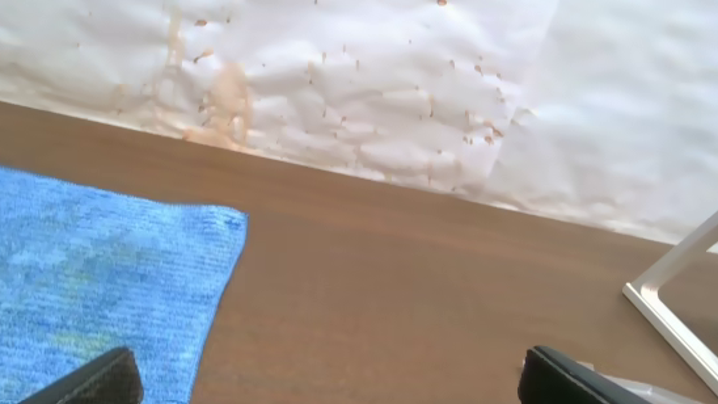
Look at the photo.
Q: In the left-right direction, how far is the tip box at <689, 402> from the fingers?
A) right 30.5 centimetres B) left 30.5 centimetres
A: A
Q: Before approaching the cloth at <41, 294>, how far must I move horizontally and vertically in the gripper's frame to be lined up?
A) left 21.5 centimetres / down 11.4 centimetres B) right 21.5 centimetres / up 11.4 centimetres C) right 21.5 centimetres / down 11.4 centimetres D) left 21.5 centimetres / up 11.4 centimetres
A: A
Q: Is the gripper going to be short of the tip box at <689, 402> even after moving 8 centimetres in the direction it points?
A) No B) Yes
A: B
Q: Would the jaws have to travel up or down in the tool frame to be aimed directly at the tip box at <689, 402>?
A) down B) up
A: A
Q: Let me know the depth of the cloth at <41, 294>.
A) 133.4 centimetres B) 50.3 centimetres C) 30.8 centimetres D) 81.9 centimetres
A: C
